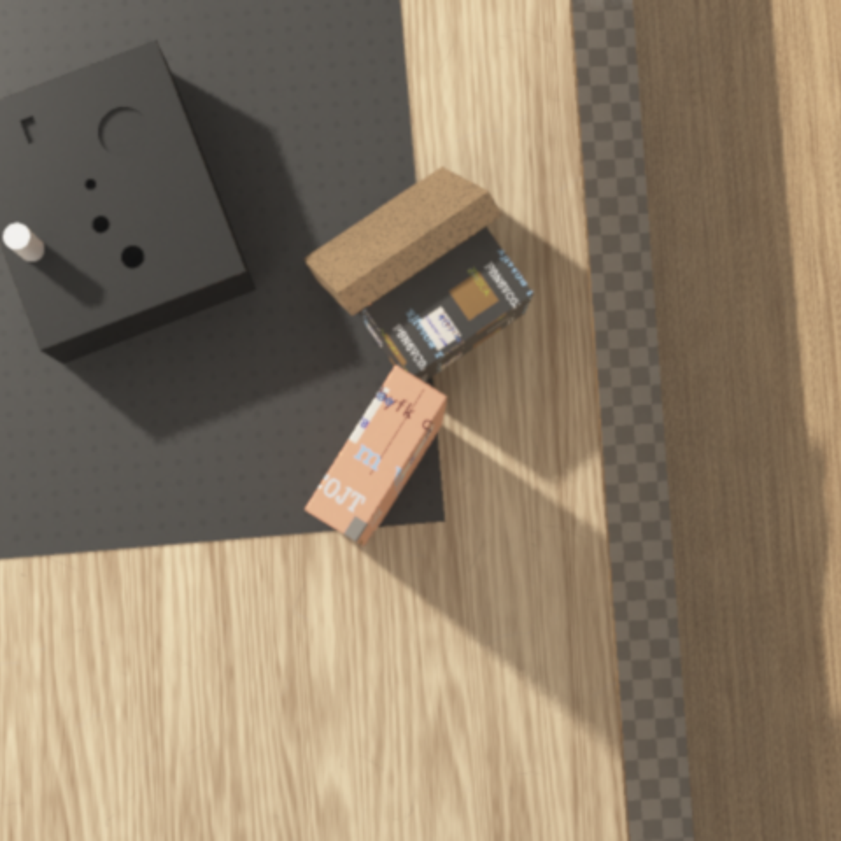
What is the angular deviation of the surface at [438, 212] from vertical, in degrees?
27

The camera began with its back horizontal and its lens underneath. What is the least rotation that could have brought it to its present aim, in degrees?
5

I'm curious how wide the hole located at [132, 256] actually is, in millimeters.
16

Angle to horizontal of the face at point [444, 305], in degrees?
0

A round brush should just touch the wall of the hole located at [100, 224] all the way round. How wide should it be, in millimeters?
12

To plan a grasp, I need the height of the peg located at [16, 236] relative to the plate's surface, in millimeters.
41

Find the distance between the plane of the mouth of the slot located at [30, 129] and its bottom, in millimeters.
5

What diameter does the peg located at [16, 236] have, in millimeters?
16

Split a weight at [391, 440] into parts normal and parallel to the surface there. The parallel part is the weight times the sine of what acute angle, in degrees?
0

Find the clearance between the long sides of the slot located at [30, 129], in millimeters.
9

